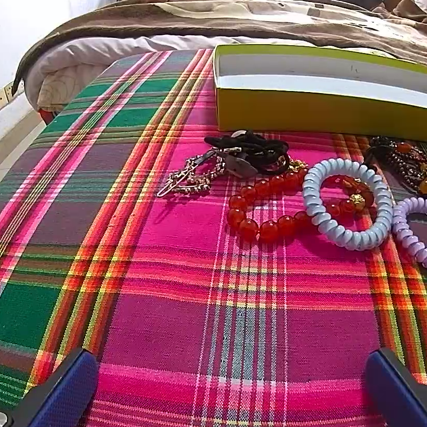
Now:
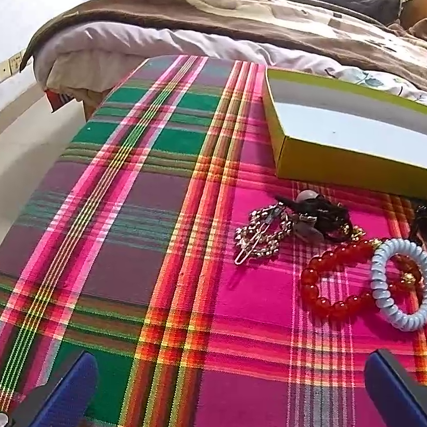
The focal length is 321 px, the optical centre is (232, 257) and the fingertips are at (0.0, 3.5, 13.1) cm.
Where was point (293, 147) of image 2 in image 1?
[227, 96]
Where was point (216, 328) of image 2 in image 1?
[138, 257]
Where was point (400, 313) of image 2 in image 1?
[341, 229]
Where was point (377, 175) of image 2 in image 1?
[328, 116]
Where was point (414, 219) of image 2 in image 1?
[368, 149]
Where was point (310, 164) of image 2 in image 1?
[248, 112]
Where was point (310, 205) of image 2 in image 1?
[237, 139]
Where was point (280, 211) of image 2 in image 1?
[214, 155]
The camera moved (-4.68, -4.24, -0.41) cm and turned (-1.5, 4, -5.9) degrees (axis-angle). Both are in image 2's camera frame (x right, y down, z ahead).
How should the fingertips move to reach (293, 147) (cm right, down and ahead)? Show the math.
Same point in image 1: (227, 96)
Lens distortion: large, but it mostly cancels out here
With the camera's turn undone = (227, 96) rotated by (1.5, -4, 5.9) degrees = (222, 84)
Shift in x = 222 − 293 = -71 px
Pixels from centre = 222 − 232 = -10 px
Depth = (focal length × move right − pixels from centre × move ahead) / shift = (321 × (-4.68) − (-10) × (-0.41)) / (-71) = (-1502.28 − 4.1) / (-71) = -1506.38 / (-71) = 21.2 cm
Right of the camera ≈ 4.2 cm
Down from the camera ≈ -7.6 cm
Offset = (right, down, depth) − fingertips = (4.2, -7.6, 21.2) − (0.0, 3.5, 13.1) = (4.2, -11.1, 8.1) cm
Between the fingers? no
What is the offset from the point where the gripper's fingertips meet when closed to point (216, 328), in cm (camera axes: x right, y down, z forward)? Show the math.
Same point in image 1: (138, 257)
Lens distortion: small
With the camera's turn undone = (138, 257) rotated by (1.5, -4, 5.9) degrees = (114, 237)
Shift in x = 114 − 216 = -102 px
Pixels from centre = 114 − 232 = -118 px
Depth = (focal length × move right − pixels from centre × move ahead) / shift = (321 × (-4.68) − (-118) × (-0.41)) / (-102) = (-1502.28 − 48.38) / (-102) = -1550.66 / (-102) = 15.2 cm
Right of the camera = (x − centre x) × depth / focal length = (216 − 232) × 15.2 / 321 = -0.8 cm
Down from the camera = (y − centre y) × depth / focal length = (328 − 257) × 15.2 / 321 = 3.4 cm
Offset = (right, down, depth) − fingertips = (-0.8, 3.4, 15.2) − (0.0, 3.5, 13.1) = (-0.8, -0.1, 2.1) cm
Between the fingers? no
